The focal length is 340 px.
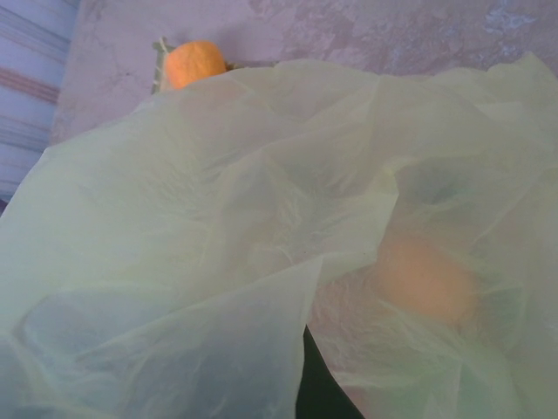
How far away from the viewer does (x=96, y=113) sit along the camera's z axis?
0.567 metres

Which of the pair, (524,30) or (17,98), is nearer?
(524,30)

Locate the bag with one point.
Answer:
[219,219]

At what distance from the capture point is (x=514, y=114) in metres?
0.229

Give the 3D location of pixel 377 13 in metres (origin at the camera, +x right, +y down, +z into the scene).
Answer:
(0.091, -0.175, 0.308)

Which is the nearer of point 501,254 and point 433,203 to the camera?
point 501,254

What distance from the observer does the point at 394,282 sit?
222mm

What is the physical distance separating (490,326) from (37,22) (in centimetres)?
85.8

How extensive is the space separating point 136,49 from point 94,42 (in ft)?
0.474

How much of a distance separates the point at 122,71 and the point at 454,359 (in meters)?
0.574

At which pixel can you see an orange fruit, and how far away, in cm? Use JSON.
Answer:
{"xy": [427, 279], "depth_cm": 22.5}

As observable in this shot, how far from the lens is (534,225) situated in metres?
0.217

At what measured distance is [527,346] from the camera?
0.206m

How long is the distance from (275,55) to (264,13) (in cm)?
5.9

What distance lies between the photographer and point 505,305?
21.5 centimetres

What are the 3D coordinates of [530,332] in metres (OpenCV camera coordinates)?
(0.154, 0.076, 0.207)

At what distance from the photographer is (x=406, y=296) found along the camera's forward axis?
0.219 metres

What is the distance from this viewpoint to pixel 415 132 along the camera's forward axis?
0.250 meters

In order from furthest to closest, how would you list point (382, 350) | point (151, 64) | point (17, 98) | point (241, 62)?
point (17, 98)
point (151, 64)
point (241, 62)
point (382, 350)
